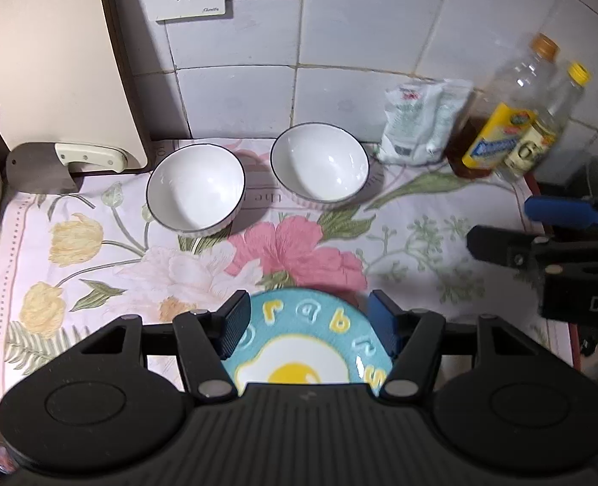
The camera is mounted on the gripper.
### If I'm looking through this camera, how far away is the spot at pixel <412, 130>, in centimetres?
37.8cm.

### Between the spot at pixel <469, 44> and the spot at pixel <380, 217>, what's the distance, in centimetres?
25.9cm.

### Of the spot at pixel <428, 85> and the spot at pixel <416, 458>, which one is farther from the camera?
The spot at pixel <428, 85>.

### How much distance separates the camera from the spot at pixel <314, 29>, in centimetres?
29.1cm.

### Looking at this photo, what's the depth of the spot at pixel <469, 44>, in centimetres?
28.8cm.

### please estimate depth for the spot at pixel <380, 217>
I need it in centimetres.
41.0cm.

### What's the distance from my viewpoint to the spot at pixel <188, 119>, in centimetres?
41.0cm.

### If you measured straight from the spot at pixel <412, 130> to the spot at pixel <314, 29> with a ruler, what would you get, in centimetres?
18.1cm.

